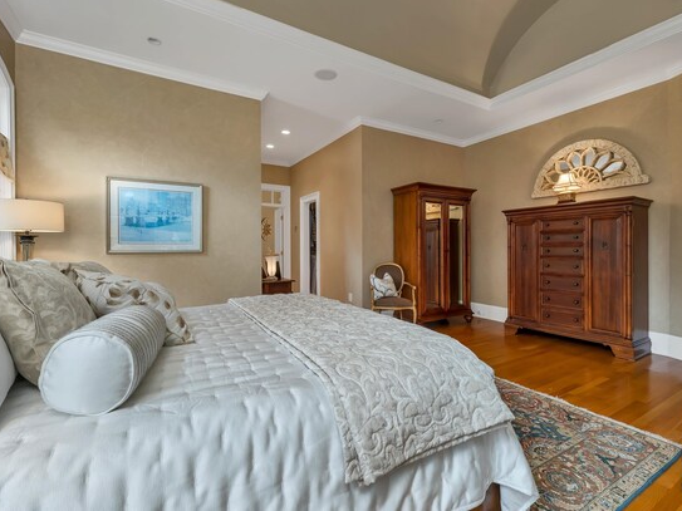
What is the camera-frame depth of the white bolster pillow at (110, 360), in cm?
85.0
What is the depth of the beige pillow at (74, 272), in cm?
148.6
